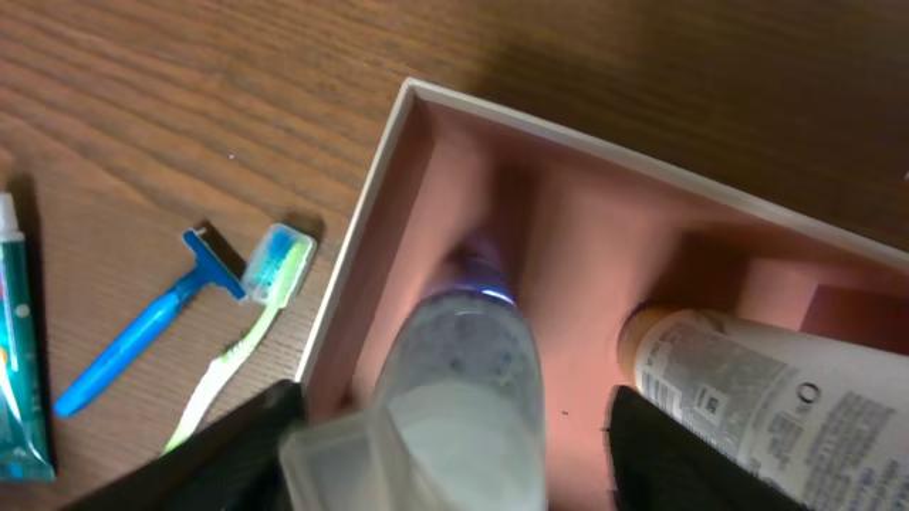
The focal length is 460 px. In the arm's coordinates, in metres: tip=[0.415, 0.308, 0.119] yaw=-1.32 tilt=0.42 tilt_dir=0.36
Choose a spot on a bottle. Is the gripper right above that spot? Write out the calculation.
Bottle: pixel (787, 396)
Spot straight below the gripper: (464, 324)
Offset right in the picture ≈ 0.087 m
Offset up in the picture ≈ -0.003 m
Picture right, in the arm's axes = (cos(yaw), sin(yaw)) = (cos(-1.32), sin(-1.32)) = (0.248, -0.969)
Picture up, in the arm's axes = (-sin(yaw), cos(yaw)) = (0.969, 0.248)
Move = offset right × picture right + offset up × picture up = 0.087 × (0.248, -0.969) + (-0.003) × (0.969, 0.248) = (0.019, -0.085) m
Target = tip + move = (0.415, 0.308) + (0.019, -0.085) = (0.434, 0.223) m
Length of the move = √(0.019² + (-0.085)²) = 0.087 m
Lined up (within 0.02 m)? 0.087 ≥ 0.02, so no
